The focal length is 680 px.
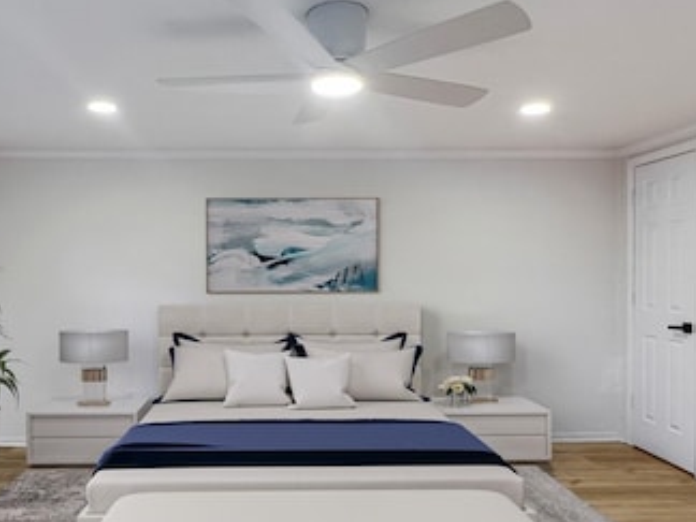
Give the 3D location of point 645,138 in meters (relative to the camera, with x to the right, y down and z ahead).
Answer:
(2.11, -0.88, 5.18)

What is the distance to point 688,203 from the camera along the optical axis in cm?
497

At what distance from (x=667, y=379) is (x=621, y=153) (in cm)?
177

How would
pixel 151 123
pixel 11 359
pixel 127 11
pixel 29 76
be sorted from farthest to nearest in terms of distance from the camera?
pixel 11 359, pixel 151 123, pixel 29 76, pixel 127 11

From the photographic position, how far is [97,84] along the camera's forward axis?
3.39 meters

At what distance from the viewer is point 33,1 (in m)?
2.31

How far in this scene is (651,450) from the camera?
5.39m

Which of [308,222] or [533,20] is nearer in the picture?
[533,20]

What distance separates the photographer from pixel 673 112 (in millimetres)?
4388

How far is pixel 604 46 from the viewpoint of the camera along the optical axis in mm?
3057

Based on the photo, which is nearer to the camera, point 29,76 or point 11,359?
point 29,76

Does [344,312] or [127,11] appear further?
[344,312]

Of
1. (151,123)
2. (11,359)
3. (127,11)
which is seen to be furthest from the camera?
(11,359)

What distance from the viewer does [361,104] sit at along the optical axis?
3.94m

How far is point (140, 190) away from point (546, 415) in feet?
11.4

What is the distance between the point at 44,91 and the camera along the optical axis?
349 cm

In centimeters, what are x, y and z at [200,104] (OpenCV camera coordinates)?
(-86, -90, 384)

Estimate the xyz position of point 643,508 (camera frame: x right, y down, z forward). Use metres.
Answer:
(1.72, 1.46, 4.23)

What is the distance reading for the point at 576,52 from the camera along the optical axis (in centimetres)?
313

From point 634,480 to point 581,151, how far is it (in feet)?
8.16

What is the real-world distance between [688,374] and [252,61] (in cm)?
377

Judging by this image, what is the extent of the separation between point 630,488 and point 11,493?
393 cm

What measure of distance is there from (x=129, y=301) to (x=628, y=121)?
3.78 meters
